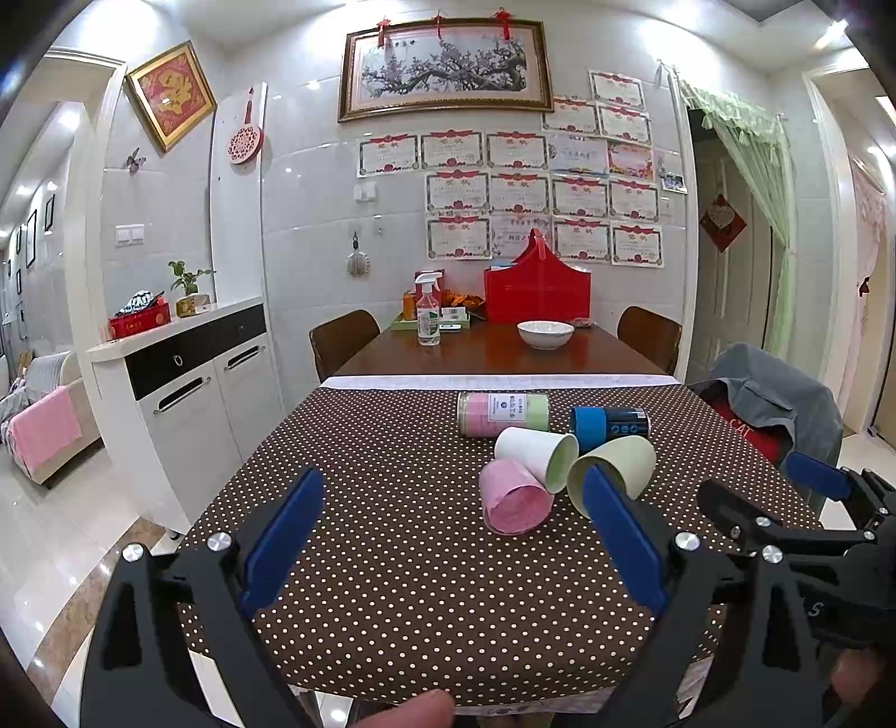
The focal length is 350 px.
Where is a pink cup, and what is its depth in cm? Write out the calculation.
Pixel: (518, 502)
Edges: (485, 522), (532, 475)
Size in the image = √((532 - 485)² + (522 - 475)²) = 66 px
Real size ≈ 6.6 cm
Depth = focal length × real size / size in the image = 350 × 6.6 / 66 = 35.0 cm
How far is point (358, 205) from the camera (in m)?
1.366
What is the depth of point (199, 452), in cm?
104.0
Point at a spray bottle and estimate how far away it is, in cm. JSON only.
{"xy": [427, 307], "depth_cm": 100.5}
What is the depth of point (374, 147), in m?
1.269
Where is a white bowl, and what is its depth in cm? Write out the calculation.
Pixel: (542, 335)
Edges: (520, 335), (571, 335)
Size in the image = 571 - 520 = 51 px
Real size ≈ 14.6 cm
Depth = focal length × real size / size in the image = 350 × 14.6 / 51 = 100.2 cm
